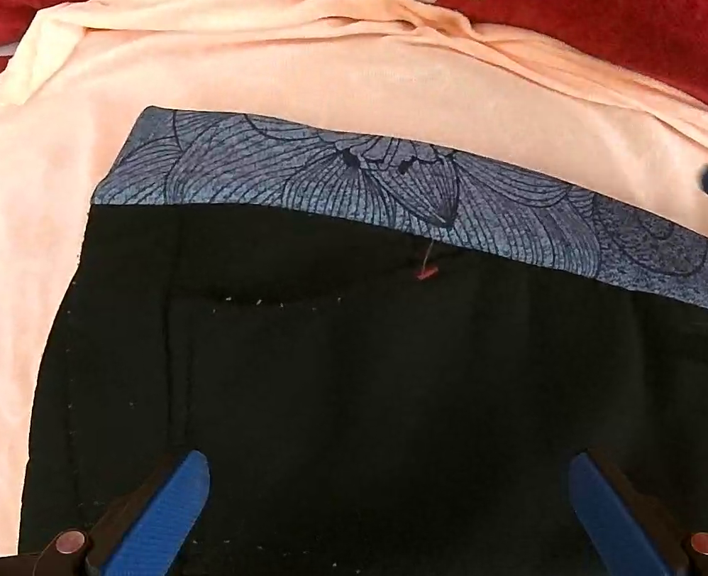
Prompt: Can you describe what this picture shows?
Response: A black garment with a patterned blue-grey band along its top lies on a peach cloth, with the gripper's two blue-padded fingers at the bottom corners and some dark red fabric behind.

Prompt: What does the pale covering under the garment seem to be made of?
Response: It seems to be made of soft fabric.

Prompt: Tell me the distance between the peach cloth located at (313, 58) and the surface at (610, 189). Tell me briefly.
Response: Best guess: 164 millimetres.

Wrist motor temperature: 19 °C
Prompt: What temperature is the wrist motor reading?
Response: 19 °C

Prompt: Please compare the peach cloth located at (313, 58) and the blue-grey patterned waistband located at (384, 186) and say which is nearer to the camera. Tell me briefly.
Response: The blue-grey patterned waistband.

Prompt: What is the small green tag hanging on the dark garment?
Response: The small tag is red, not green.

